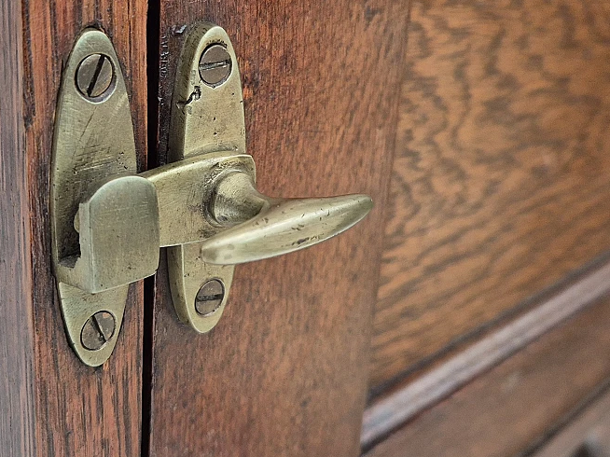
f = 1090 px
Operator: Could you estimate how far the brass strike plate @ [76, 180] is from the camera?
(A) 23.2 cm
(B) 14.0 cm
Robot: A
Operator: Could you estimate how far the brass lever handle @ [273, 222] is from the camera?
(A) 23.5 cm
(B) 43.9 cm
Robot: A
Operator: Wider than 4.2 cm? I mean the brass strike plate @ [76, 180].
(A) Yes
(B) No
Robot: B
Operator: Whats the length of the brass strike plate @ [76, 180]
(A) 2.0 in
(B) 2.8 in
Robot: B
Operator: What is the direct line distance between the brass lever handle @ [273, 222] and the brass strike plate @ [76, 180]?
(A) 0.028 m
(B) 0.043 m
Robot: B
